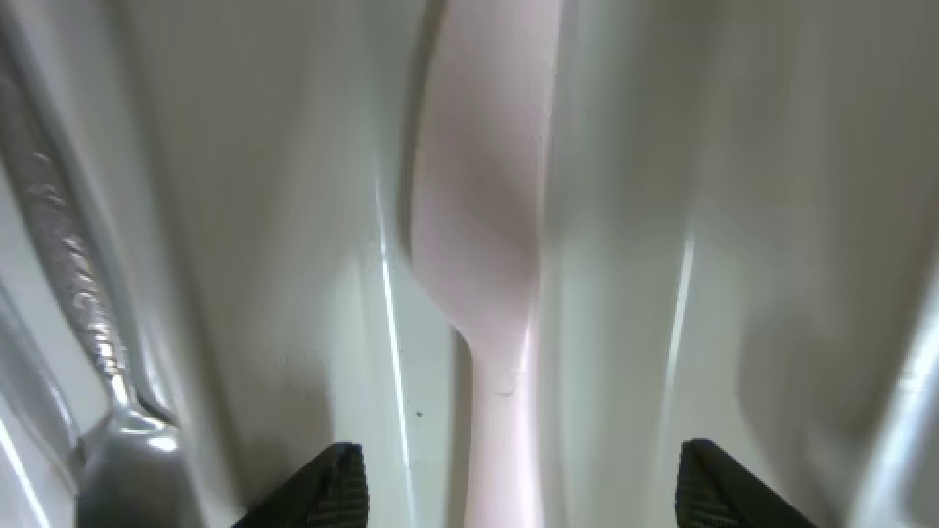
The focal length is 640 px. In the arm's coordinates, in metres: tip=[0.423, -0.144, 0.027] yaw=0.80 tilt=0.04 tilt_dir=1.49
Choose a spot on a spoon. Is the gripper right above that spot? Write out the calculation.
Spoon: at (135, 433)
Going straight down, the gripper lands at: (517, 351)
Offset right in the picture: about -0.078 m
Offset up in the picture: about -0.019 m
Picture right, in the arm's axes = (cos(yaw), sin(yaw)) = (cos(0.80), sin(0.80)) = (0.697, 0.717)
Picture up, in the arm's axes = (-sin(yaw), cos(yaw)) = (-0.717, 0.697)
Move = offset right * picture right + offset up * picture up = -0.078 * (0.697, 0.717) + (-0.019) * (-0.717, 0.697) = (-0.041, -0.069) m
New position = tip + move = (0.423, -0.144) + (-0.041, -0.069) = (0.382, -0.213) m
Length of the move = sqrt((-0.041)^2 + (-0.069)^2) = 0.080 m
Lined up (within 0.02 m)? 0.080 >= 0.02, so no
